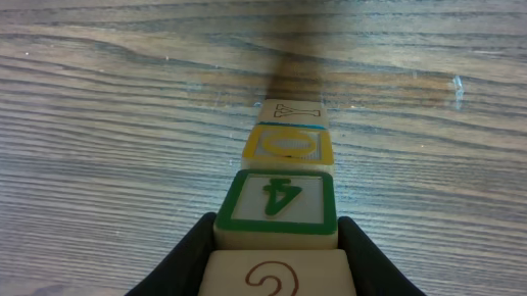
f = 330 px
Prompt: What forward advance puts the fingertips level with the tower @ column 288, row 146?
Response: Close to 2.8 centimeters.

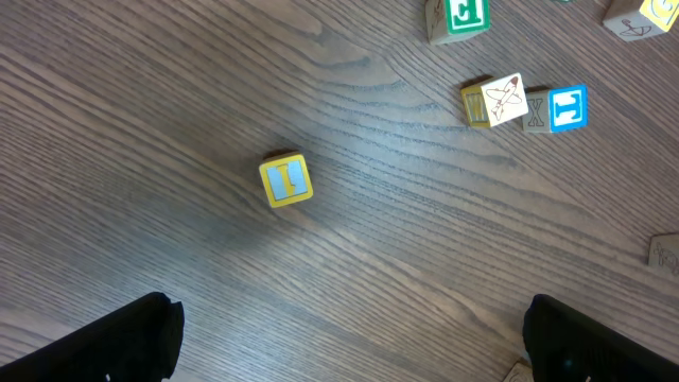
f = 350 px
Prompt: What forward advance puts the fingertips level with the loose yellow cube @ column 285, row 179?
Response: Close to 13.5 centimeters.

